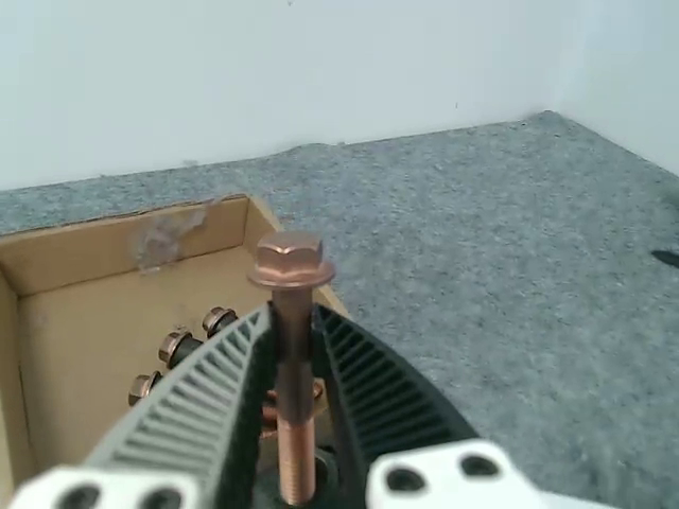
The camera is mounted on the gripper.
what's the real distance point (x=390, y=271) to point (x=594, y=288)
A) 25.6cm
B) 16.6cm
B)
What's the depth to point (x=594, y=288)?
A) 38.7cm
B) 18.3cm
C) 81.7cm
A)
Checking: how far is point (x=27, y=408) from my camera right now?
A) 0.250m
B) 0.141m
A)
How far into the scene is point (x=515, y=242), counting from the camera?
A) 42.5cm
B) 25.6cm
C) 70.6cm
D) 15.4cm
A)
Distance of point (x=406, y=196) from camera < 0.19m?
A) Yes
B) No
B)
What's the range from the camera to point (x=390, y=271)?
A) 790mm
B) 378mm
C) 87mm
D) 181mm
B)
